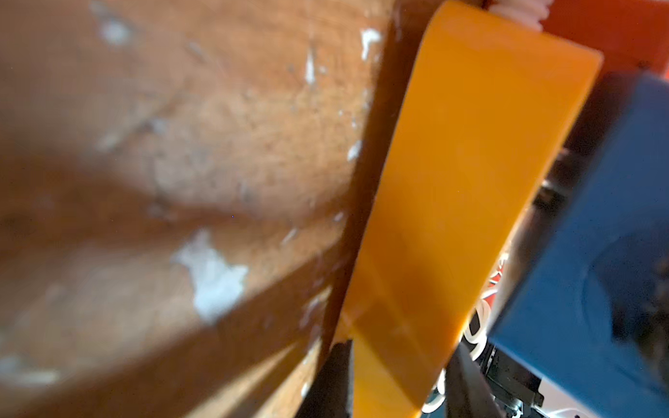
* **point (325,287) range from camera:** 0.09 metres.
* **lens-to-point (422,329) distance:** 0.09 metres.
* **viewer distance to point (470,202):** 0.07 metres.
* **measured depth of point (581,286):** 0.07 metres.
